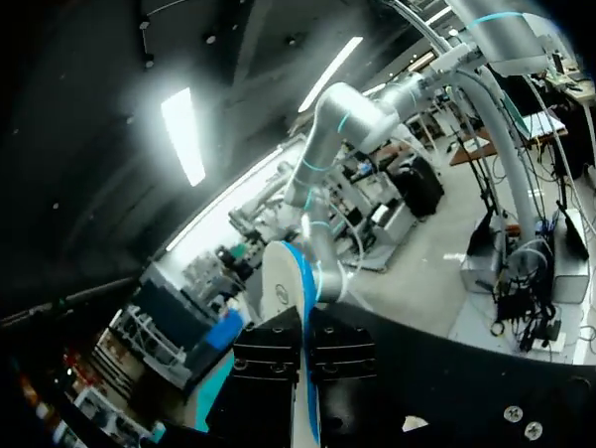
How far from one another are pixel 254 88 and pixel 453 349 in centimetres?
370.3

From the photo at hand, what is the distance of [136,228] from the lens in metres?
3.499

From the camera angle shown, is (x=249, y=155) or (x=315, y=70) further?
(x=249, y=155)

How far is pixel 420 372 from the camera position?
0.963 ft

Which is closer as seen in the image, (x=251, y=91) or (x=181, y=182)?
(x=251, y=91)

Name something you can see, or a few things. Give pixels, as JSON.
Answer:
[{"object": "insole", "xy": [304, 388]}]

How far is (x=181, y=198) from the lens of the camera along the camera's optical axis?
14.495ft

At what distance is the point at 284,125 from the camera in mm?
4760

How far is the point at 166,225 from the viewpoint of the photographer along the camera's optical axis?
4345mm

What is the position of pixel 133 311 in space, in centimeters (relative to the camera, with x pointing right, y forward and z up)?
(-308.6, 274.1, -156.2)

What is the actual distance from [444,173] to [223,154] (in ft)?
13.324

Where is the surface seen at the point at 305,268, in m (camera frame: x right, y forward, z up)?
(0.004, 0.109, -0.024)

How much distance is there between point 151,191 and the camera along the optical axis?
3066 millimetres

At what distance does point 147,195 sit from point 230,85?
2.363 meters

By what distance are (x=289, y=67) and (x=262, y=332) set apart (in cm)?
387.8

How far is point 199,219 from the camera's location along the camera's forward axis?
4583 mm

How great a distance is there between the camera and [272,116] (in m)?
4.215

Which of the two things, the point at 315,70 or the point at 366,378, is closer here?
the point at 366,378
